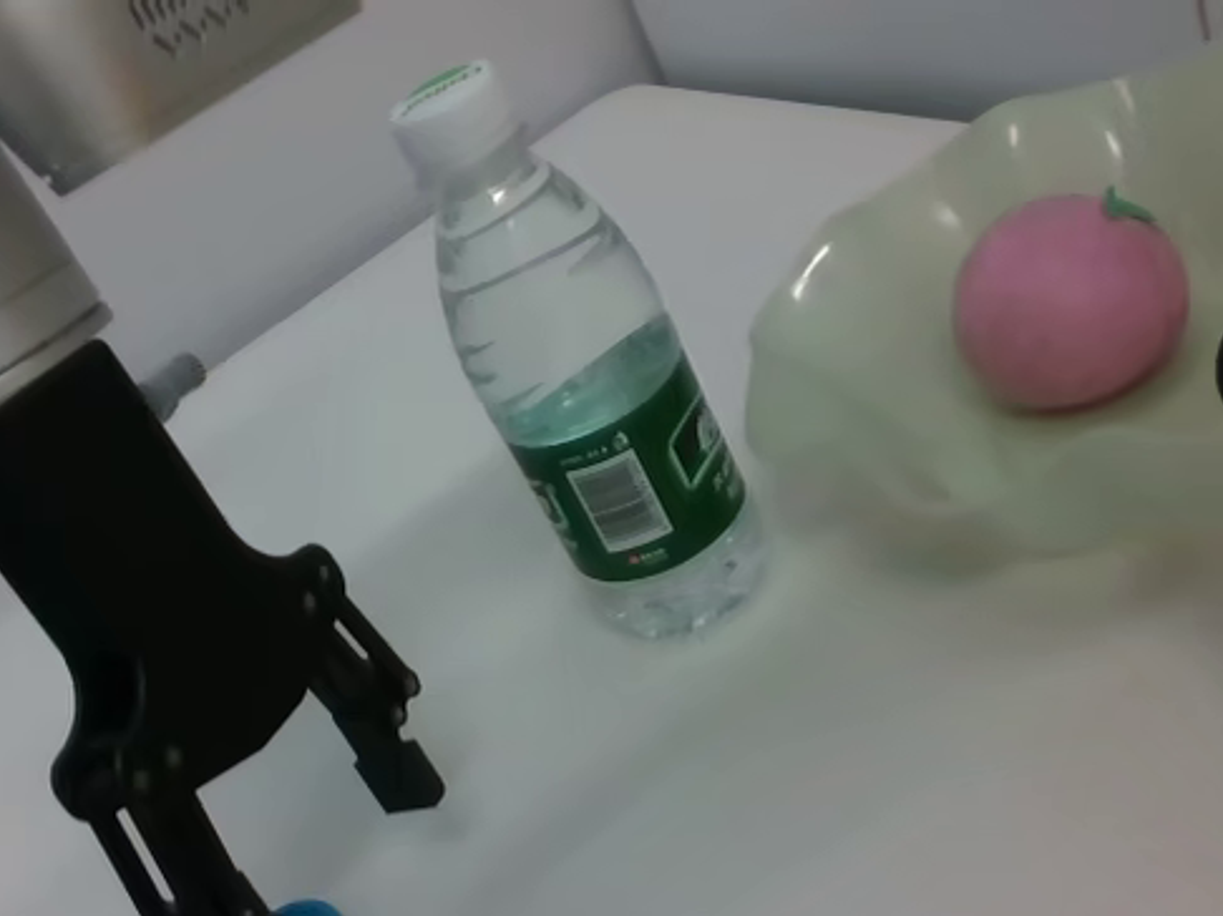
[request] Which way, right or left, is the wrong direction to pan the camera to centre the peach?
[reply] left
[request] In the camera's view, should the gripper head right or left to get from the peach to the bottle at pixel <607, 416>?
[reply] left
